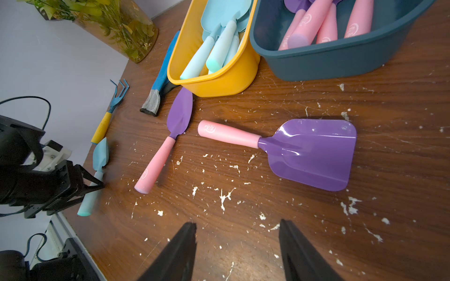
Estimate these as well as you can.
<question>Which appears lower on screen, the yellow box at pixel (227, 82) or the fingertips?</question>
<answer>The fingertips are lower in the camera image.</answer>
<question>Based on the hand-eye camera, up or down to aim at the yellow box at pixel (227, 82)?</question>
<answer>Camera frame says up.</answer>
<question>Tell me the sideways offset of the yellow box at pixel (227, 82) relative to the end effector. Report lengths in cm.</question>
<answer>Estimate: 0.9 cm left.</answer>
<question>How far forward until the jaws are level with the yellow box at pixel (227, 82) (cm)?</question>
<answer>Around 18.6 cm forward.</answer>
